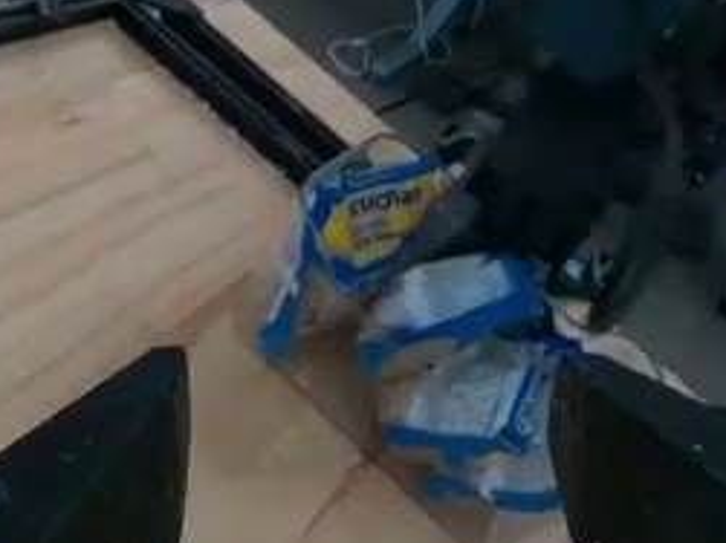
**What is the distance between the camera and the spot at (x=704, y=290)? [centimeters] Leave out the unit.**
334.2

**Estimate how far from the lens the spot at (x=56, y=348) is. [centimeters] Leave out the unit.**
51.3

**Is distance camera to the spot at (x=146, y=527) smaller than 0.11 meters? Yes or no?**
Yes.

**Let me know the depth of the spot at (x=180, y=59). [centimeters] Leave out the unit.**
76.7

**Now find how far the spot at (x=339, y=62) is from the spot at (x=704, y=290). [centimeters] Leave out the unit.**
149.0

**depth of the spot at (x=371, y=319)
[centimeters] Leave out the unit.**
56.5

